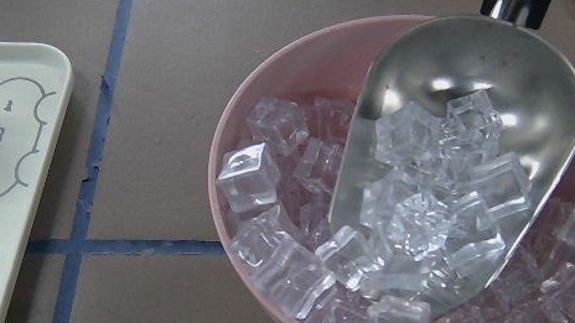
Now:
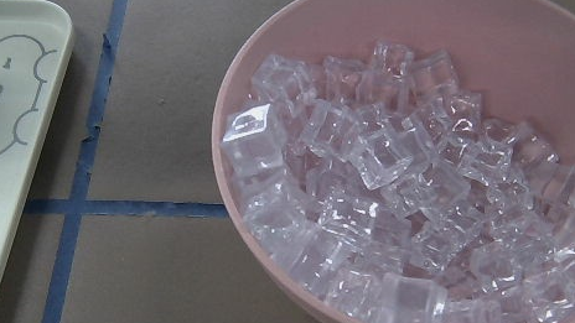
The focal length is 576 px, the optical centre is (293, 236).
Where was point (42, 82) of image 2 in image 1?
[43, 123]
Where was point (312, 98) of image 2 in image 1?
[305, 137]
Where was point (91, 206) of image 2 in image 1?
[91, 245]
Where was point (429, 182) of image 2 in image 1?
moved
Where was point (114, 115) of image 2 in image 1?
[112, 155]
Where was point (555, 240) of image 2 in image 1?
[541, 271]
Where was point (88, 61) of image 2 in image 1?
[87, 102]
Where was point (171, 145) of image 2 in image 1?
[168, 183]
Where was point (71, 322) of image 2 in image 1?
out of view
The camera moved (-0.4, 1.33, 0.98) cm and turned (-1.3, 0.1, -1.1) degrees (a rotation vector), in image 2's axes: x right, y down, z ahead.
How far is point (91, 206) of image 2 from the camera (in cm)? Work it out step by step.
In image 1: (91, 245)
Lens distortion: small
Corrected for the turn = (91, 245) rotated by (1.3, -0.1, 1.1) degrees = (90, 228)
Parallax in y = 228 - 206 = 22 px
Pixels from centre = 228 - 236 = -8 px
Depth = (focal length * move down - pixels from centre * move ahead) / parallax = (576 * 1.33 - (-8) * 0.98) / 22 = (766.08 - (-7.84)) / 22 = 773.92 / 22 = 35.2 cm
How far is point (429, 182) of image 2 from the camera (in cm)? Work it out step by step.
In image 1: it moved, so can't triangulate
Estimated depth ≈ 29.3 cm
